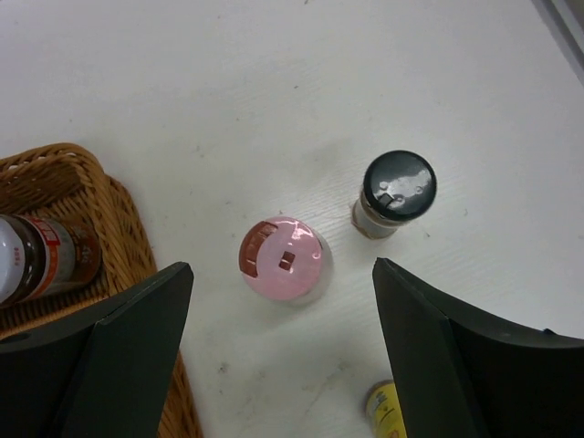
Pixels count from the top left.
Question: I'd like the distance from the camera to the pink-capped shaker seen at (x=283, y=258). Give it in millimetres.
Answer: The camera is 197 millimeters from the pink-capped shaker seen at (x=283, y=258).

Question: Which is farther away in this picture, the black lid seen at (x=394, y=192) or point (x=95, y=122)?
Answer: Point (x=95, y=122) is further.

Question: Which is farther away in this picture, point (x=309, y=237) or point (x=47, y=189)?
Answer: Point (x=47, y=189), I'd say.

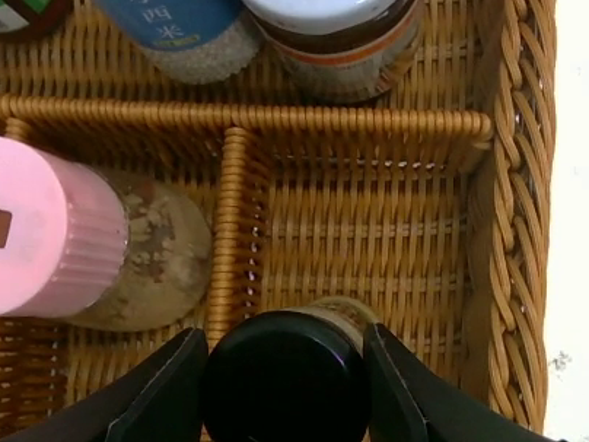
Question: I'd like the distance from the camera to the black-capped bottle seen at (x=283, y=400). Give it in millimetres.
Answer: The camera is 123 millimeters from the black-capped bottle seen at (x=283, y=400).

Question: Which is farther away in this picture, point (x=43, y=378) or point (x=156, y=12)?
Answer: Point (x=43, y=378) is further.

Question: Which is farther away in this picture, point (x=241, y=136) or the pink-capped shaker seen at (x=12, y=226)?
Answer: Point (x=241, y=136), I'd say.

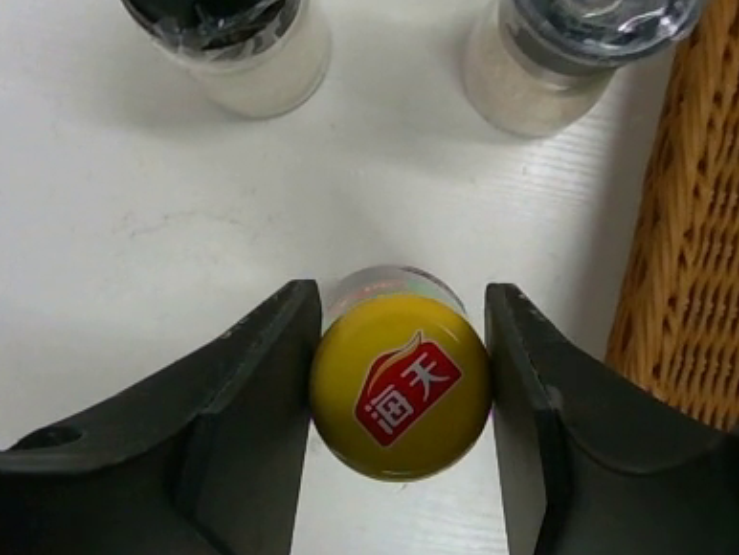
Question: I'd like the distance from the camera to point (x=667, y=161). Give it in millimetres.
Answer: The camera is 295 millimeters from point (x=667, y=161).

Question: Which is farther away in this picture, point (x=387, y=244) or the green-red bottle seen at (x=401, y=385)?
Answer: Point (x=387, y=244) is further.

Question: Which is farther away in this picture, point (x=538, y=531) or point (x=481, y=245)?
Answer: Point (x=481, y=245), I'd say.

